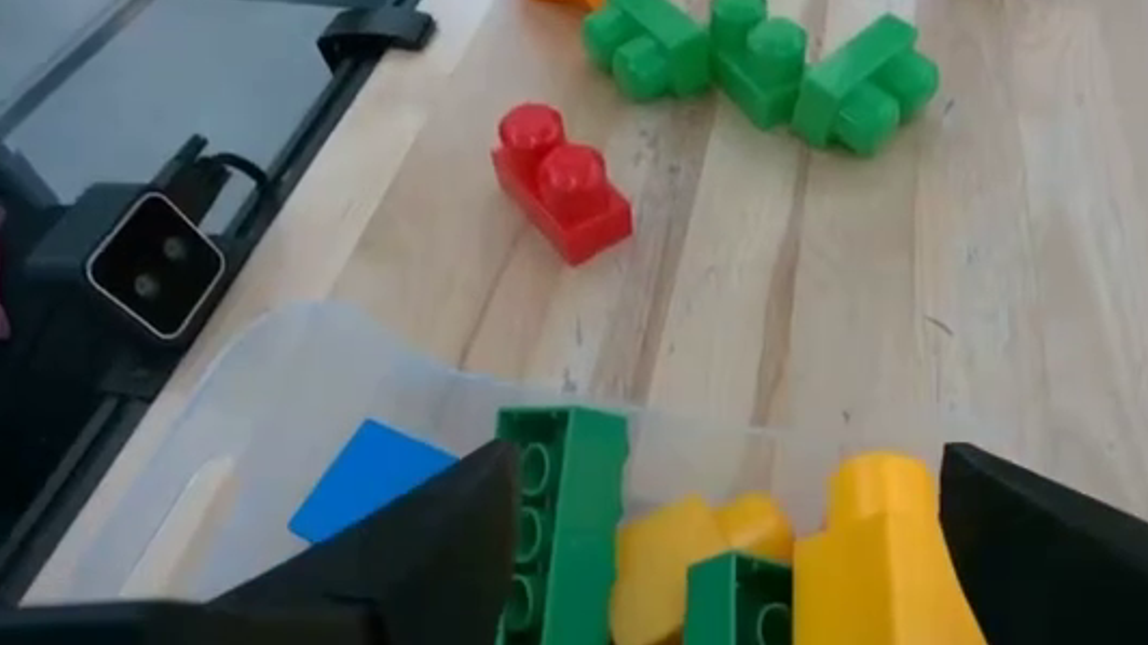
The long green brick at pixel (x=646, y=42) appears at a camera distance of 32 cm.
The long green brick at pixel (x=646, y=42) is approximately 6 cm in width.
